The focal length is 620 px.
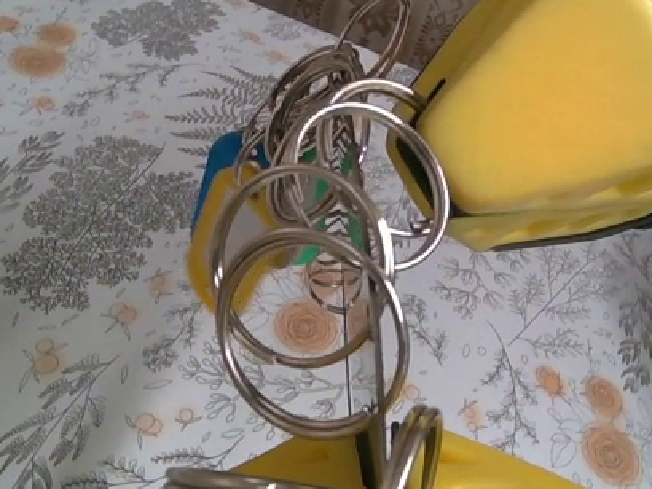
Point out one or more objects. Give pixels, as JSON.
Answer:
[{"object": "keyring", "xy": [319, 265]}]

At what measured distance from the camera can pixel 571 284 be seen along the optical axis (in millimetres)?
465

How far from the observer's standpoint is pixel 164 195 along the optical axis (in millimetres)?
431

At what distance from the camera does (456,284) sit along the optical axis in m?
0.438

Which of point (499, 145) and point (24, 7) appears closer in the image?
point (499, 145)

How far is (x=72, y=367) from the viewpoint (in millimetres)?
335

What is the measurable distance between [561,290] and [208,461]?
0.284m

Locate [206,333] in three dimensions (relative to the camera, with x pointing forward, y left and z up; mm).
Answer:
(366, 68, -51)

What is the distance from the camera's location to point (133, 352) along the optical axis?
1.142ft

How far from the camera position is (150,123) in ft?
1.563

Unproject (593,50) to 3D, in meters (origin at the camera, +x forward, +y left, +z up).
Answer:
(0.076, -0.034, 0.025)

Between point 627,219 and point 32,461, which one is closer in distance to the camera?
point 627,219

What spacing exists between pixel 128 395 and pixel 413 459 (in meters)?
0.284

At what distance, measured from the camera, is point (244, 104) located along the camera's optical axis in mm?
519

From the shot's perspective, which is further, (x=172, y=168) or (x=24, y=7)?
(x=24, y=7)

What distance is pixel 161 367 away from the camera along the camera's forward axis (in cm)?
34.6

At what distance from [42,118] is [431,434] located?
44.2cm

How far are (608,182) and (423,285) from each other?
35.3 centimetres
